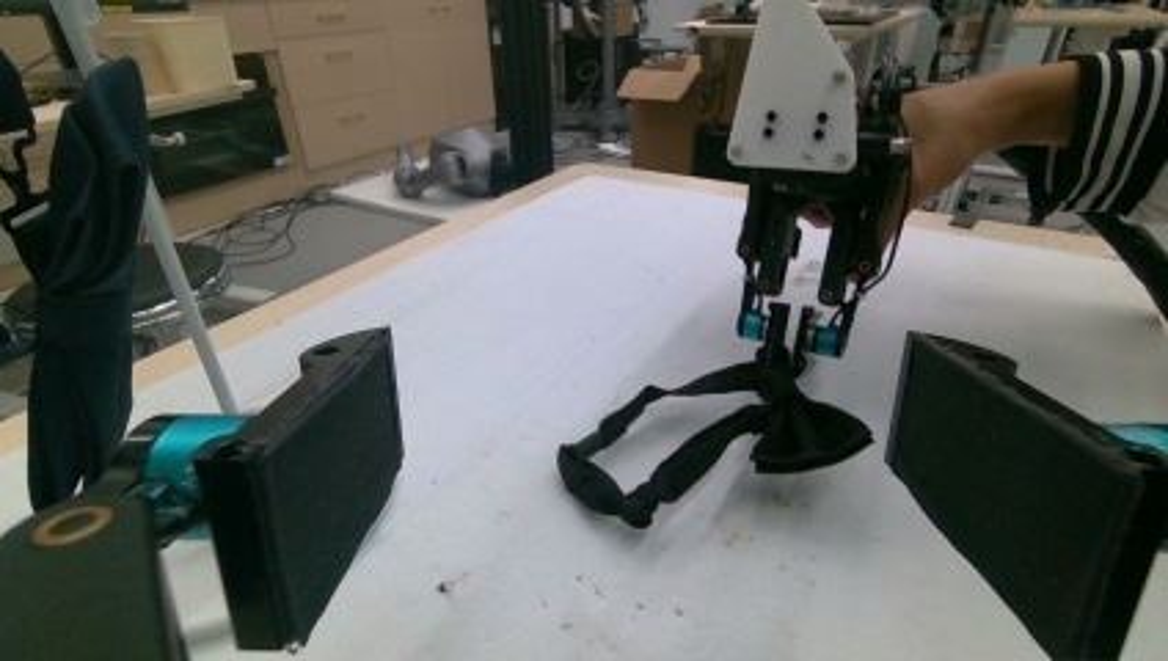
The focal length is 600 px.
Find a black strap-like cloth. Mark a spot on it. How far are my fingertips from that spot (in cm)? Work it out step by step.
Where the fingertips would meet: at (639, 362), depth ~ 11.2 cm
Black strap-like cloth: at (814, 433), depth ~ 26.4 cm
Ahead = object depth - fingertip depth = 26.4 - 11.2 = 15.2 cm
Right of the fingertips ~ 9.2 cm
Down from the fingertips ~ 4.1 cm
Straight-line distance = sqrt(ahead**2 + right**2 + down**2) = sqrt(15.2**2 + 9.2**2 + 4.1**2) = 18.2 cm
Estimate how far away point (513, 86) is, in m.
1.40
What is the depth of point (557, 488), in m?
0.27
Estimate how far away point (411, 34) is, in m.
2.90
